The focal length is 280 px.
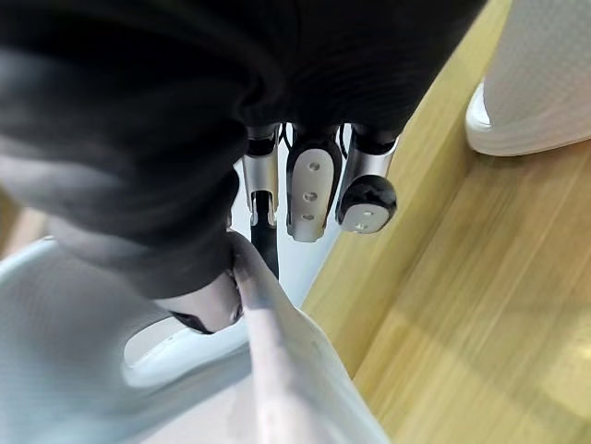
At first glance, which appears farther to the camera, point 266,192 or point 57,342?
point 266,192

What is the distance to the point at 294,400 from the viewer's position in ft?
0.230

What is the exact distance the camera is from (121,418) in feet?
0.334

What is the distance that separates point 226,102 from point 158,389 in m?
0.107

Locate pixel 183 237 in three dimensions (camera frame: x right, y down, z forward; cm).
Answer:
(-2.2, 0.1, 5.8)

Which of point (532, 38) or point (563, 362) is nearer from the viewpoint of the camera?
point (563, 362)

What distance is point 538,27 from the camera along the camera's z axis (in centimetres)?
12.7

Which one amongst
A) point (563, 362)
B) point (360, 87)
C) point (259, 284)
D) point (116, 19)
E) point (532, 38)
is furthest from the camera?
point (532, 38)

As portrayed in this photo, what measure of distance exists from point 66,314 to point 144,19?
0.314ft

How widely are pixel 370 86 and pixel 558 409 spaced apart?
0.140 m

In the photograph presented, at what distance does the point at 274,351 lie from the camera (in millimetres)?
74

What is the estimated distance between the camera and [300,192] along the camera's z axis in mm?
107

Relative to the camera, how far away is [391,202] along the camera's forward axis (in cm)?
10.6

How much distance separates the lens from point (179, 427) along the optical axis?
0.086 metres

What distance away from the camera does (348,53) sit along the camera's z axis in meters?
0.050

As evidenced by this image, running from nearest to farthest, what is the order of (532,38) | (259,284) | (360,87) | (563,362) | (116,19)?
(116,19)
(360,87)
(259,284)
(563,362)
(532,38)

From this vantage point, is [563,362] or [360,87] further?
[563,362]

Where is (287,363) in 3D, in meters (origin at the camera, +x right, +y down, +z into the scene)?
(0.000, 0.035, 0.074)

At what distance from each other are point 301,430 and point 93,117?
2.35 inches

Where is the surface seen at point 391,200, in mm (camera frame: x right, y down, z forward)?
(40, -12, 106)

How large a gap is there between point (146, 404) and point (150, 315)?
3.2 cm

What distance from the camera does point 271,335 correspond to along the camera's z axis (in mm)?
75

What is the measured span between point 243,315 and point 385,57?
0.266 ft
